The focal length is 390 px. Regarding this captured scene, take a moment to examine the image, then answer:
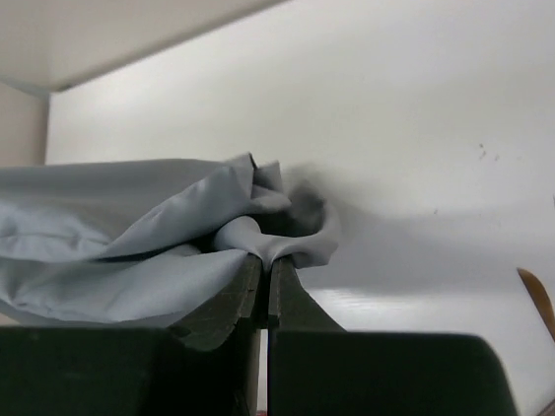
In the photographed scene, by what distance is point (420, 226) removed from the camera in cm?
44.8

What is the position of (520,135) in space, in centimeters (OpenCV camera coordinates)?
(26.6, -7.9, 41.6)

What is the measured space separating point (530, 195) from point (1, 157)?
2.907ft

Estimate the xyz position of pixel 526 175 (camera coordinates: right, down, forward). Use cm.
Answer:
(26.7, -3.4, 40.6)

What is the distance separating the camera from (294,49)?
0.572 metres

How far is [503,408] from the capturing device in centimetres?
2.9

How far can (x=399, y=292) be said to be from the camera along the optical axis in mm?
446

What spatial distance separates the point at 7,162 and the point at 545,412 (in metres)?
0.936

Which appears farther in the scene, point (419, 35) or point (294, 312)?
point (419, 35)

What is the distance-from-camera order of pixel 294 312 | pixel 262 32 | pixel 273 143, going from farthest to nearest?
pixel 262 32 > pixel 273 143 > pixel 294 312

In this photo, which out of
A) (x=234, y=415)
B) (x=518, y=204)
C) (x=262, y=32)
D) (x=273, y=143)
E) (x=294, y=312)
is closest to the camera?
(x=234, y=415)

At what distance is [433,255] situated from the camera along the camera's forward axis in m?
0.435

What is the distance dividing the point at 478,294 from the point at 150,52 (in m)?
0.664

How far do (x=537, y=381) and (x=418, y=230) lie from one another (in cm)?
18.8

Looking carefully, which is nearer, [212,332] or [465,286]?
[212,332]

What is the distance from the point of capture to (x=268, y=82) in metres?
0.582

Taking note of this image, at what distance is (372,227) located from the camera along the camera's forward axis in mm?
473

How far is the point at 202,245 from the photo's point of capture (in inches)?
6.91

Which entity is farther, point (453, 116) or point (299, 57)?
point (299, 57)

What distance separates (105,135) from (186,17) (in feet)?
0.879

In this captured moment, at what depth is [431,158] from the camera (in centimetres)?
45.5

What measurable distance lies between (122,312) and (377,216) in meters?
0.355

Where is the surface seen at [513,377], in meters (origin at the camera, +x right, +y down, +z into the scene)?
(0.239, 0.171, 0.382)
